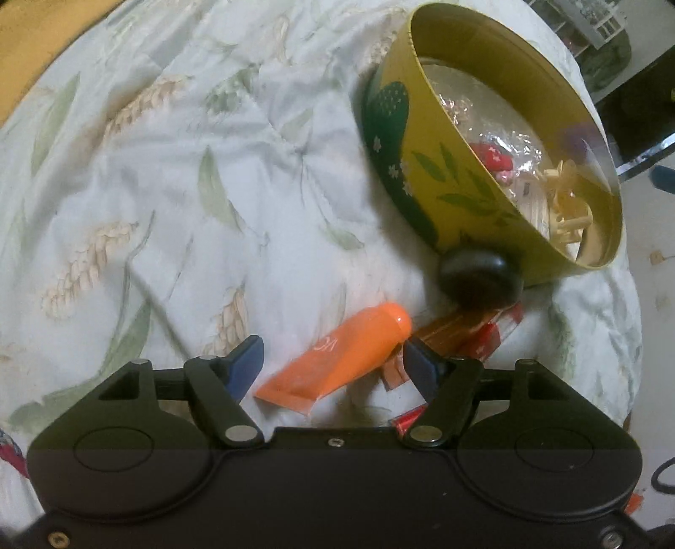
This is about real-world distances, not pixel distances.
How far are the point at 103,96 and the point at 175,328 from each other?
16.6cm

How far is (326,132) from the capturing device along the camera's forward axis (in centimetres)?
20.5

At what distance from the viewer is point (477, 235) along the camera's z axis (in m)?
0.187

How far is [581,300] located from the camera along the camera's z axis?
0.862ft

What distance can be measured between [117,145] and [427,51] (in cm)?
30.6

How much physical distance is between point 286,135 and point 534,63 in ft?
1.013

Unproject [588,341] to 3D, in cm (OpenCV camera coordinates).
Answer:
(27.9, 8.3, 25.8)

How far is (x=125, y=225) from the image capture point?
0.149 m

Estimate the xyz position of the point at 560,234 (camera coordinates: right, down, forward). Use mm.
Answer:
(177, -25, 201)

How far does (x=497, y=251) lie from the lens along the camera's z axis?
18.1 centimetres

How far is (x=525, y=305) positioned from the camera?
23.9 cm

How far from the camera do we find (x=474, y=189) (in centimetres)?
16.3

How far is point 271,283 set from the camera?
0.568 feet

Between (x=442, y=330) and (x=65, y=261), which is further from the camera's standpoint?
(x=442, y=330)

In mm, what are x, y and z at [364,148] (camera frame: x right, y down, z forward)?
(20, -84, 211)

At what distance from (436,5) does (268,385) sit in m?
0.326

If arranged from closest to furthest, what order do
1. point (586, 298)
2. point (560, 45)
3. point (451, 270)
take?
point (451, 270)
point (586, 298)
point (560, 45)

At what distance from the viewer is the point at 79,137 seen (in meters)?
0.137

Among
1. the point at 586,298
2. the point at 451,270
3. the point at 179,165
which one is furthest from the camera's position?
the point at 586,298

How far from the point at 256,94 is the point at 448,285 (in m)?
0.188

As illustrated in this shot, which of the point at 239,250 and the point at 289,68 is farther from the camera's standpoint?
the point at 289,68

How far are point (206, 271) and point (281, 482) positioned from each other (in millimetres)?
133

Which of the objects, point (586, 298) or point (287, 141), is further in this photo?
point (586, 298)
